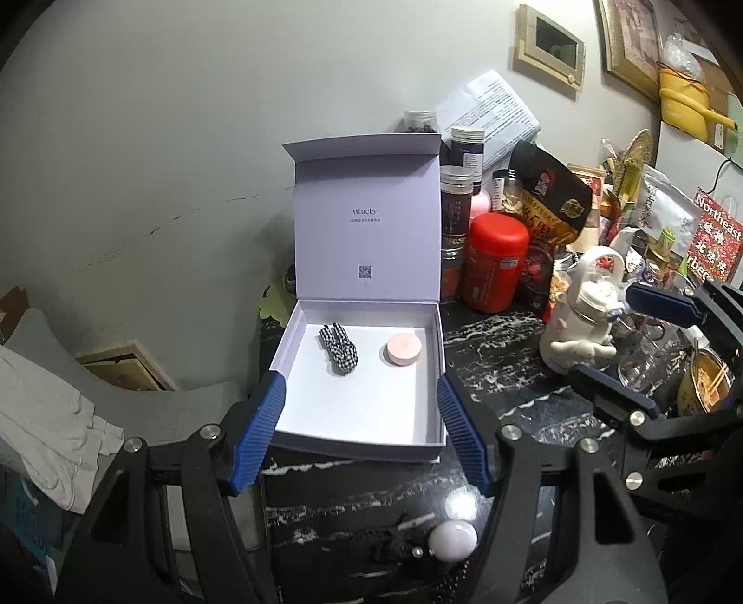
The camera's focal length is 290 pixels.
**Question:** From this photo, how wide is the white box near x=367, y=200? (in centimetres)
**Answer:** Roughly 22.0 cm

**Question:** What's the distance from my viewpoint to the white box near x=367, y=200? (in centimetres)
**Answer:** Roughly 40.6 cm

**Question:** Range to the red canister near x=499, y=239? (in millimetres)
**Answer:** Roughly 384 mm

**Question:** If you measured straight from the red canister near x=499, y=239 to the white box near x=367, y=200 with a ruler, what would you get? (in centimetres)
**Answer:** Roughly 20.6 cm

